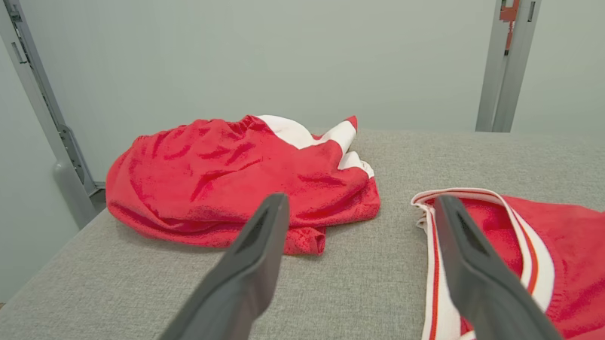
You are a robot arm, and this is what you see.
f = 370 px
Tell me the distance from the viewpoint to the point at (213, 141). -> 389 millimeters
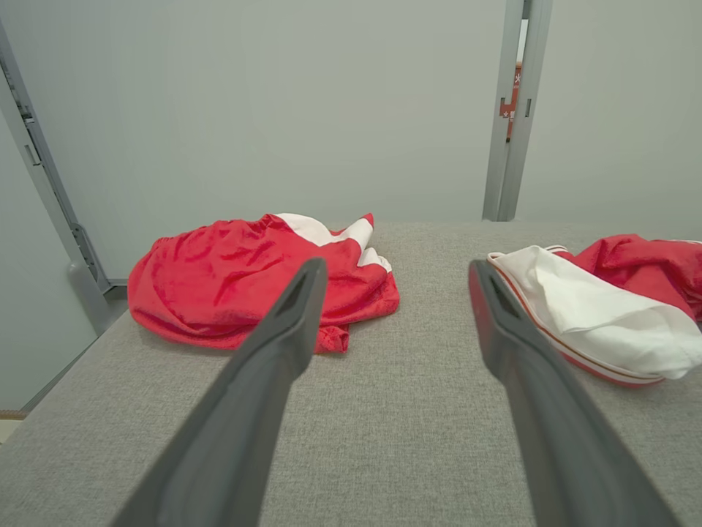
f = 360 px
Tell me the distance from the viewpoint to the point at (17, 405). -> 609 millimeters
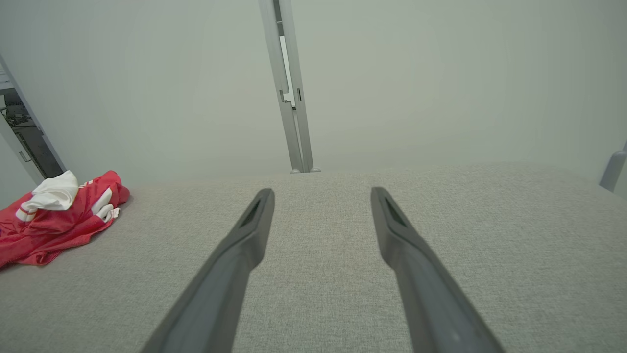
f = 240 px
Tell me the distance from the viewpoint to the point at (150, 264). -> 308 millimeters
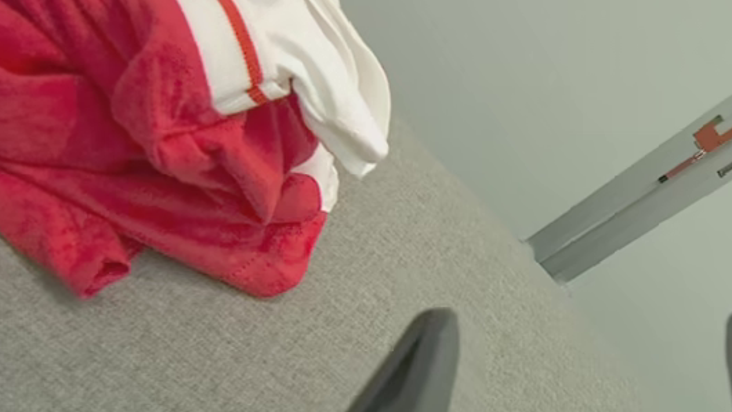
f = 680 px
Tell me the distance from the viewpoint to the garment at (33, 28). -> 220 millimeters
